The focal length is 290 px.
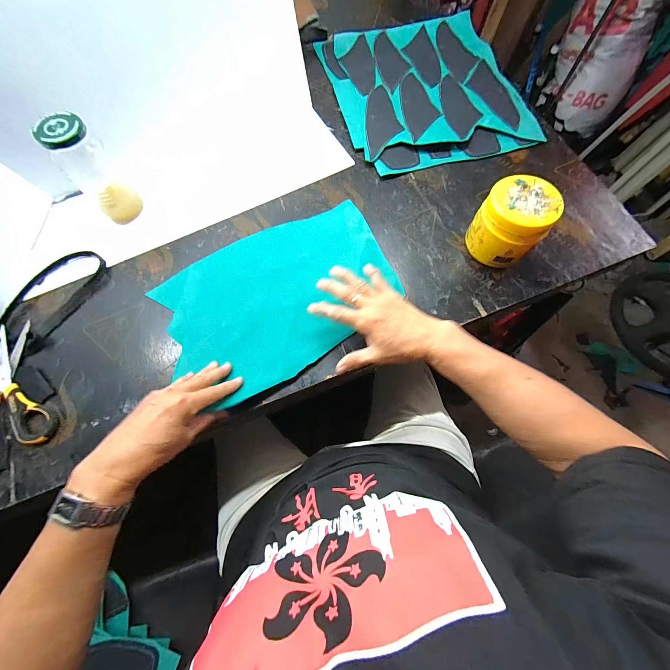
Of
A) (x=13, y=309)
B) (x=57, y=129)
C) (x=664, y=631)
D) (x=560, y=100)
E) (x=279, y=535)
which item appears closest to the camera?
(x=664, y=631)

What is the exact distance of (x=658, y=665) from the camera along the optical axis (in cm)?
12.3

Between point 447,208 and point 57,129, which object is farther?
point 447,208

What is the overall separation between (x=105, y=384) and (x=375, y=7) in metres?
0.984

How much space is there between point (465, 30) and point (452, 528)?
37.22 inches

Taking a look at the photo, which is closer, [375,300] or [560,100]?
[375,300]

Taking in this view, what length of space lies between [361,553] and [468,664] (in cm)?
8.9

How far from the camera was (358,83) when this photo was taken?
59.6 centimetres

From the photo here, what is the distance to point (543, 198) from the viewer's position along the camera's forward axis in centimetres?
38.9

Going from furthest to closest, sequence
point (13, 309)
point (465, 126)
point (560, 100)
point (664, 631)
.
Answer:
point (560, 100) → point (465, 126) → point (13, 309) → point (664, 631)

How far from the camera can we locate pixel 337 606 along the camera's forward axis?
197mm

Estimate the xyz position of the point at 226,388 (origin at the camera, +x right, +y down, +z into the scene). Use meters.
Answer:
(-0.137, 0.068, 0.371)

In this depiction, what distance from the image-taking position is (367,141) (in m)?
0.539

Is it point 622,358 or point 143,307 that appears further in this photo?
point 622,358

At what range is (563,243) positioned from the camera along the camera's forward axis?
1.590 ft

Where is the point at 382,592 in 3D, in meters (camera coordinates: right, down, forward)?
(0.031, 0.168, 0.191)

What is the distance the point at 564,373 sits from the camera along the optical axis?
1098 millimetres

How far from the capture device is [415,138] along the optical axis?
539 mm

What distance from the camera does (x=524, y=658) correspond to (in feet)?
0.453

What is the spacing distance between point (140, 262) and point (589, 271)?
2.335 ft

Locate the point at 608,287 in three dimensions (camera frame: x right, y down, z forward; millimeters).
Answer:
(1189, -206, 1277)

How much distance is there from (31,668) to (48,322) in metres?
0.393

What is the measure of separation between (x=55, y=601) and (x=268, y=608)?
7.55 inches
